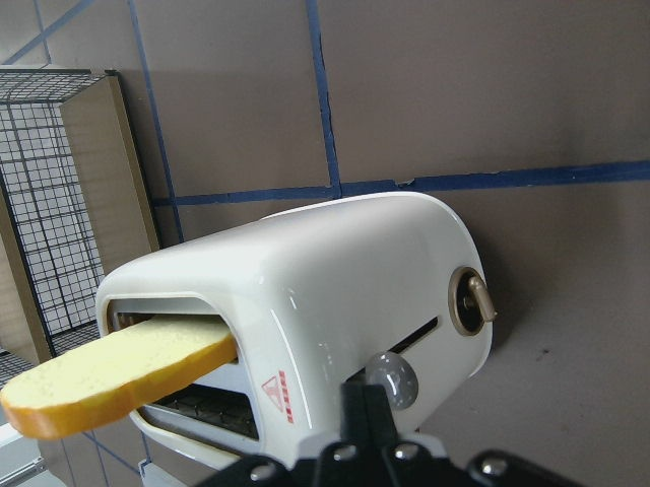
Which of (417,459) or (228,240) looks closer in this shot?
(417,459)

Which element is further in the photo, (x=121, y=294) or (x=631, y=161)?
(x=121, y=294)

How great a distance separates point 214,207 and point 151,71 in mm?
161

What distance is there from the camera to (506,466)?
4.06 inches

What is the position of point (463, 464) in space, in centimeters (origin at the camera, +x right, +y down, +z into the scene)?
(10.0, 16.9, 35.4)

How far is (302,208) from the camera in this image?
388 millimetres

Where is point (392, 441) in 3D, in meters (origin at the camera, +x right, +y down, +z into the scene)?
(0.016, 0.051, 0.119)

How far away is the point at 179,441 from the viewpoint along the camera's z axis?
284 mm

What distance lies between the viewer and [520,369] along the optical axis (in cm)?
30.5

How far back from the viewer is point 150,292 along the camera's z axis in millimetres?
254

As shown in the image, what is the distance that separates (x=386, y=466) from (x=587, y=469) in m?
0.253

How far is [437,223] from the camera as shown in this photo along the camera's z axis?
10.83 inches

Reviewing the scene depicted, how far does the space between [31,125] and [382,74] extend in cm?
58.1

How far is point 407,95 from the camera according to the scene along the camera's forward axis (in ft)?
1.015

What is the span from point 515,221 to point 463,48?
0.354ft

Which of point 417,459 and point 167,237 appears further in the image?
point 167,237

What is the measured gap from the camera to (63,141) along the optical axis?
0.645m

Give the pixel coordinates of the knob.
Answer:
[392,381]
